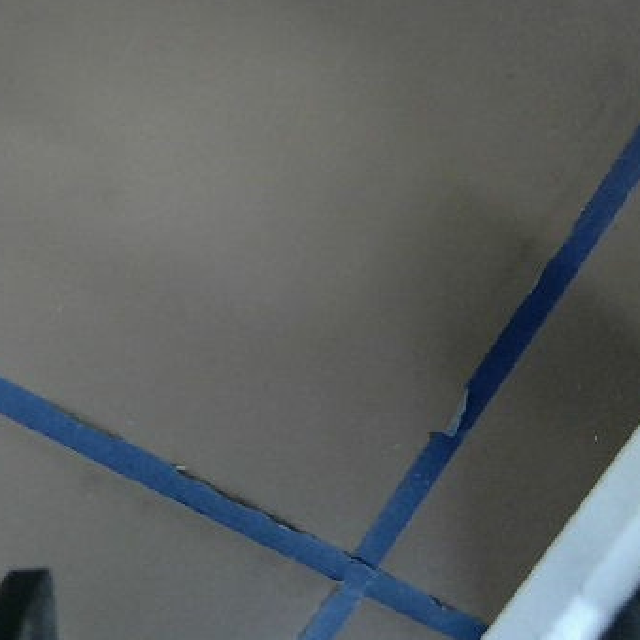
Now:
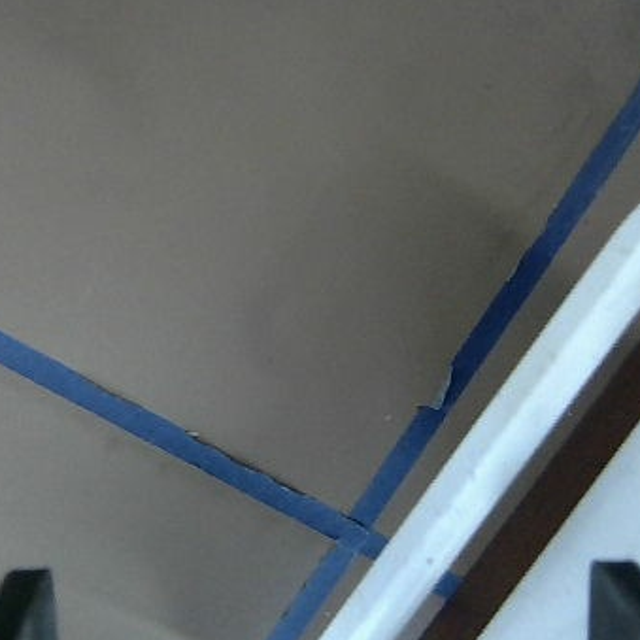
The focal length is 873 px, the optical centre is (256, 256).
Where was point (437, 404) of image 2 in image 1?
[451, 431]
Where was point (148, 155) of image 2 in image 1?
[126, 155]
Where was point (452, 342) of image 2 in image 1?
[467, 362]
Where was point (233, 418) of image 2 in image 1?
[224, 449]
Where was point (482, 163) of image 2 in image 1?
[502, 162]
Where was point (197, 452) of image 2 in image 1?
[183, 487]
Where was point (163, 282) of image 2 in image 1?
[144, 298]
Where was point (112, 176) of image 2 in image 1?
[85, 179]
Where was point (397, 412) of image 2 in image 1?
[406, 440]
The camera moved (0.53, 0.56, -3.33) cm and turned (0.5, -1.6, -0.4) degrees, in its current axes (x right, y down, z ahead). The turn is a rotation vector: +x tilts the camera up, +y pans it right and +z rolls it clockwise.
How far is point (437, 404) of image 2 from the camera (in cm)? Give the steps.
In image 1: (451, 431)
Lens distortion: small
With the camera's turn undone = (451, 431) rotated by (-0.5, 1.6, 0.4) degrees = (476, 442)
Shift in x = 476 - 437 = 39 px
Pixels from centre = 476 - 256 = 220 px
Depth = (focal length · move right - pixels from centre · move ahead) / shift = (873 · 0.53 - 220 · (-3.33)) / 39 = (462.69 - (-732.6)) / 39 = 1195.29 / 39 = 30.6 cm
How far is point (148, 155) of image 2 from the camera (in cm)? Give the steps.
In image 1: (126, 155)
Lens distortion: small
With the camera's turn undone = (126, 155) rotated by (-0.5, 1.6, 0.4) degrees = (152, 162)
Shift in y = 162 - 155 = 7 px, too small to triangulate
Depth ≈ 27.9 cm
